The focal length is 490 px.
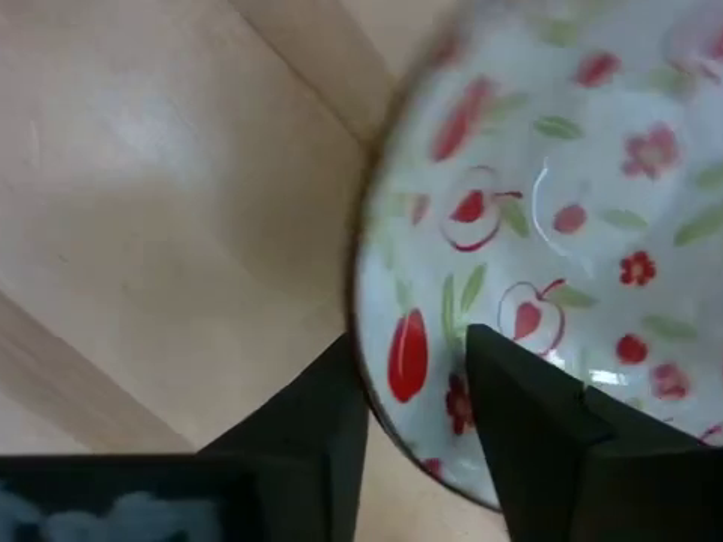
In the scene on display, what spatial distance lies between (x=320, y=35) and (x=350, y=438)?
3.56 inches

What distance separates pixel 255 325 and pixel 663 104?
0.378 feet

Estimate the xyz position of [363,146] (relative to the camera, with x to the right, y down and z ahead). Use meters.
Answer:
(0.001, -0.032, 0.124)

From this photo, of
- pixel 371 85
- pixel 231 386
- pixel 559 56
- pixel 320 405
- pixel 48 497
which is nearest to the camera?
pixel 48 497

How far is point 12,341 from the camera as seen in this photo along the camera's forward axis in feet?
0.412

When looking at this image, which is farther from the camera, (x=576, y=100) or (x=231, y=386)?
(x=231, y=386)

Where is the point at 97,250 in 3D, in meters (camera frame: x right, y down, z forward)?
(-0.065, -0.005, 0.122)

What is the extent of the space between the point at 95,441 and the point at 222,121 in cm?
9.5

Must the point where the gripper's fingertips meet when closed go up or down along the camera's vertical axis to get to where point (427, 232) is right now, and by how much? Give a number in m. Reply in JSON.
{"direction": "up", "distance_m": 0.026}

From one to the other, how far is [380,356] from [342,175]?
0.053 metres

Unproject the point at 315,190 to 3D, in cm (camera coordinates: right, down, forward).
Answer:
(-1.2, -2.1, 12.6)

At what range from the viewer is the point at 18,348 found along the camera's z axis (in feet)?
0.415

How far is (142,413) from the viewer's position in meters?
0.138

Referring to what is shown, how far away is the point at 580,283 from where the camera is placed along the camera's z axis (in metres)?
0.122

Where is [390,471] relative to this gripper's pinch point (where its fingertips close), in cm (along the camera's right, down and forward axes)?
(-0.6, 4.5, 4.5)

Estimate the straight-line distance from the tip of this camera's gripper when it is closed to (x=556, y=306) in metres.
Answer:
0.037

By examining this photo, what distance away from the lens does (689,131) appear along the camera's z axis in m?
0.112

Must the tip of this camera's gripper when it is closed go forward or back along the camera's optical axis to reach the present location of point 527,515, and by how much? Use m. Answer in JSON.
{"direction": "back", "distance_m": 0.035}

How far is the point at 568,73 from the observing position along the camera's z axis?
0.331 ft

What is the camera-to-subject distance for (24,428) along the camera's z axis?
5.26 inches

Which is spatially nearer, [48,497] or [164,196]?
[48,497]

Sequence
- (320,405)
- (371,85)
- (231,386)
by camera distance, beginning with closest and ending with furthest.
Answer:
(320,405) → (371,85) → (231,386)

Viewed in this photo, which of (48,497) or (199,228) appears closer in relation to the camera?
(48,497)

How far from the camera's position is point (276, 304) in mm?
134

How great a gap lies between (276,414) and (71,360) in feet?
0.296

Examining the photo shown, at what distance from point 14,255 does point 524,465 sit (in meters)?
0.122

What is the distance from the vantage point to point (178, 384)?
5.39 inches
